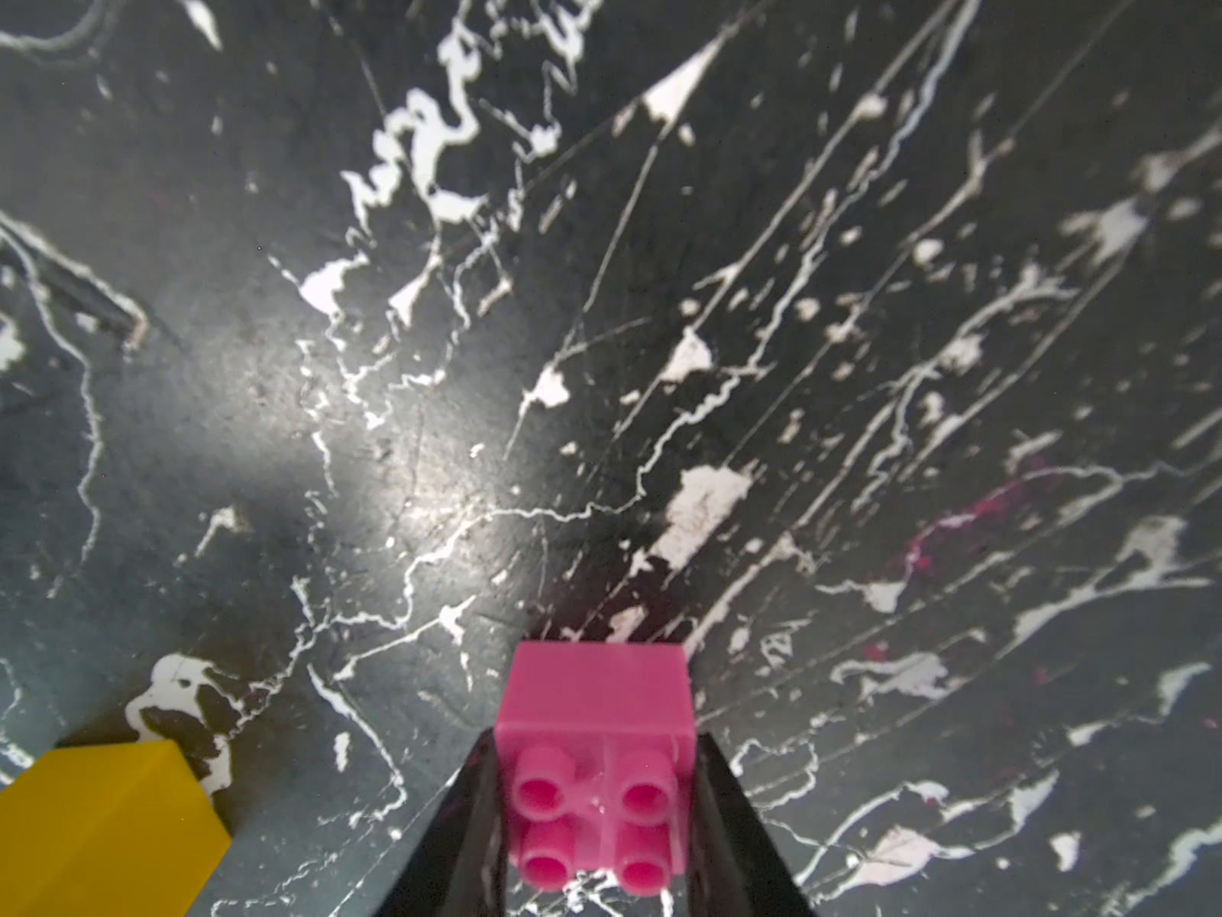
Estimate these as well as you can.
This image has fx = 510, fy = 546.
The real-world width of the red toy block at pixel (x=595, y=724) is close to 3cm.
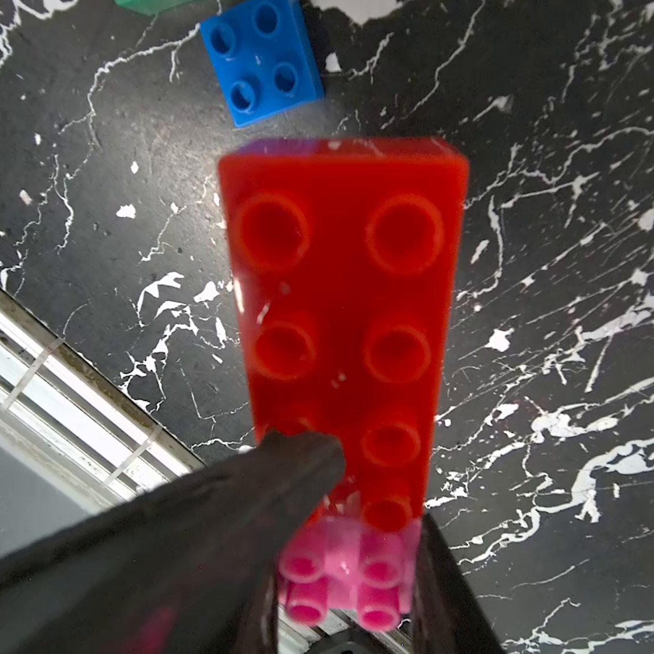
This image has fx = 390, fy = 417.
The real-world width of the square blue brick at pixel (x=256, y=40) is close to 3cm.
